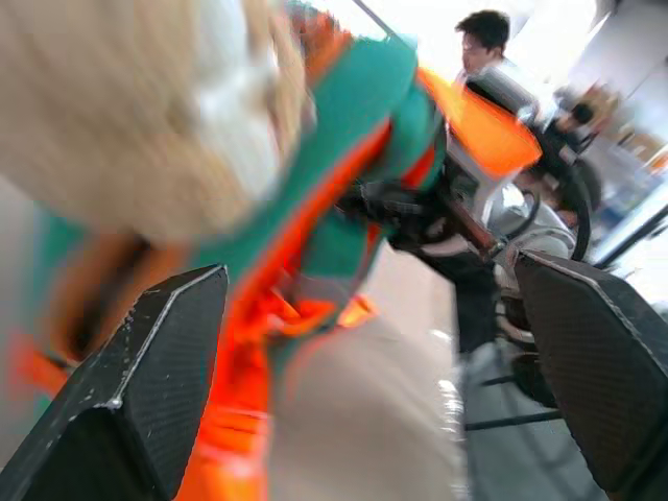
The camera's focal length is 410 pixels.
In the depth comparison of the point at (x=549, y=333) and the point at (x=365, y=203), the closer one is the point at (x=549, y=333).
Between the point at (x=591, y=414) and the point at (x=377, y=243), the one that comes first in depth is the point at (x=591, y=414).
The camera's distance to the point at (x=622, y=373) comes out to 63 mm.
